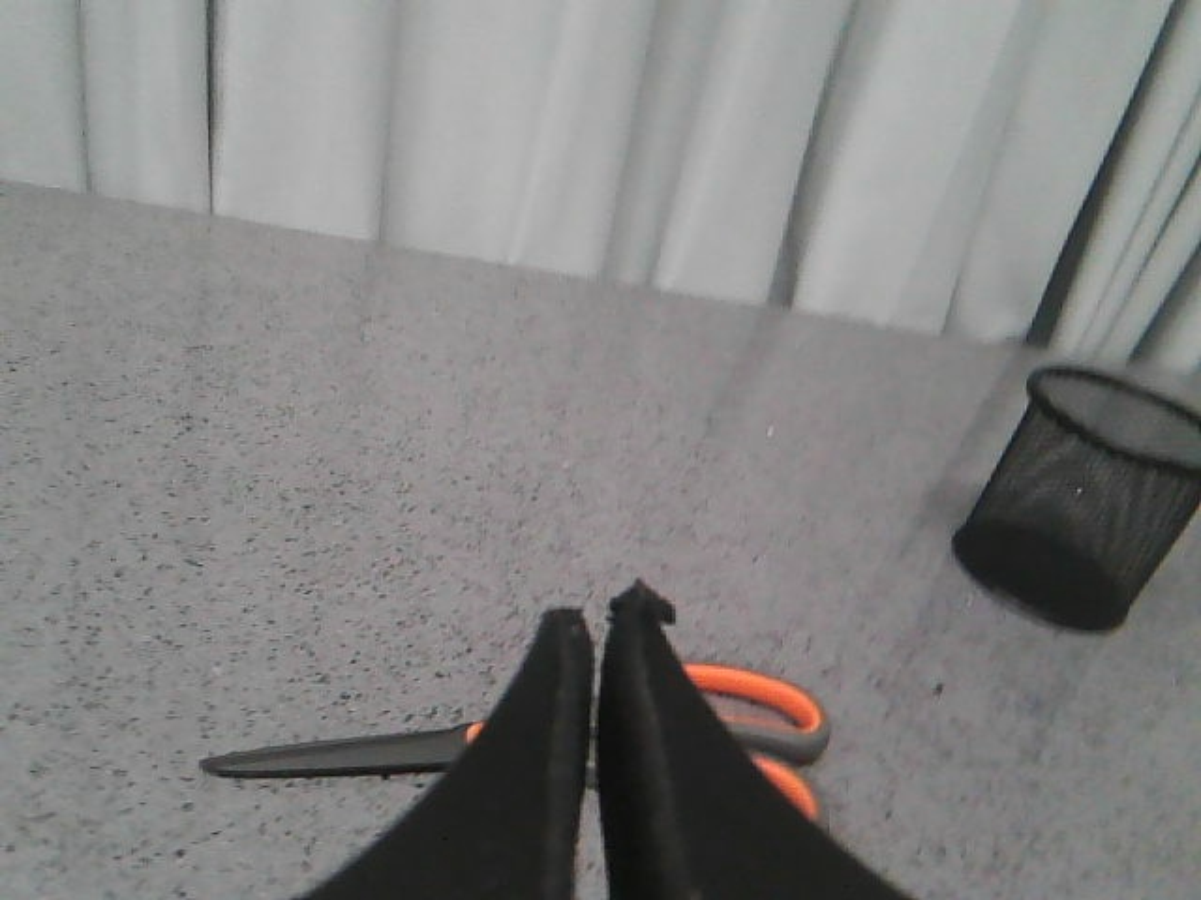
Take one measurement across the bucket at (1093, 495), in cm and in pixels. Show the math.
Real size ≈ 12.1 cm
Edge pixels: (1034, 614), (1141, 384)
Size in pixels = √((1141 - 1034)² + (614 - 384)²) = 254 px
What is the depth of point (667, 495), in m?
0.45
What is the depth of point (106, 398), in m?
0.41
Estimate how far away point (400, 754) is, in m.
0.28
